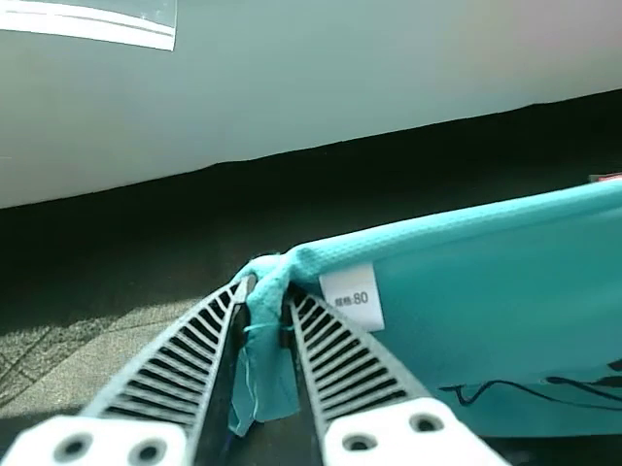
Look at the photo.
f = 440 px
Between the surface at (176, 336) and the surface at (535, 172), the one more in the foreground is the surface at (176, 336).
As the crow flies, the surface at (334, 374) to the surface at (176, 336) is 3.8 cm.
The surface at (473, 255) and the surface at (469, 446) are 8.7 cm apart.
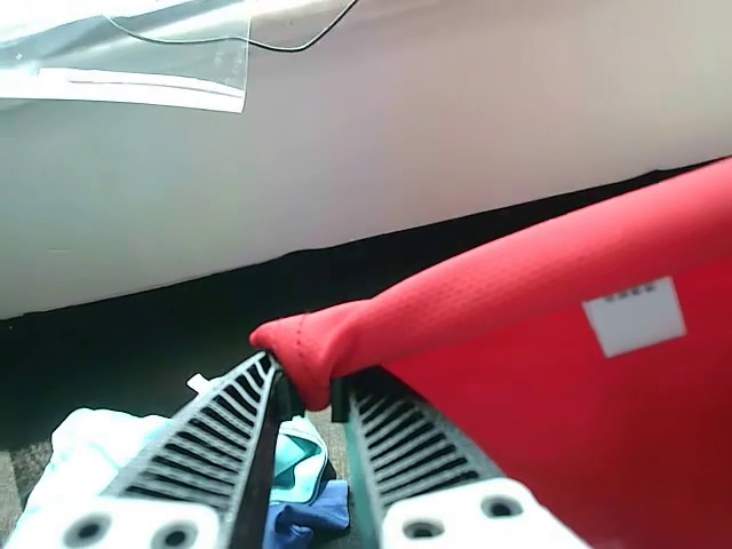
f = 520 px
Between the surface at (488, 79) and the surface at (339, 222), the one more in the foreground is the surface at (488, 79).
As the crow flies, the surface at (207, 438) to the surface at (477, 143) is 46.0 cm.
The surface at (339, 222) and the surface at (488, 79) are 20.5 cm apart.
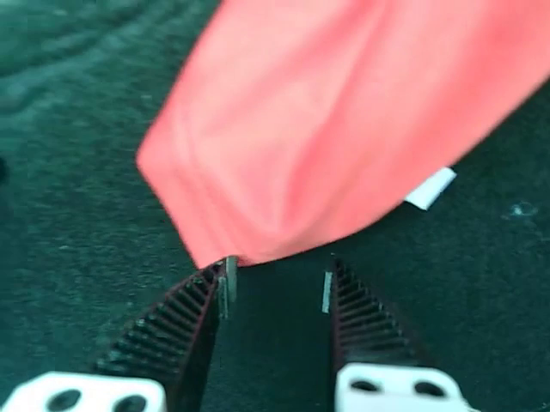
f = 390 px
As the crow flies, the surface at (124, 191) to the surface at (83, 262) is 3.6 cm.
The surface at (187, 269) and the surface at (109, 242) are 3.2 cm apart.
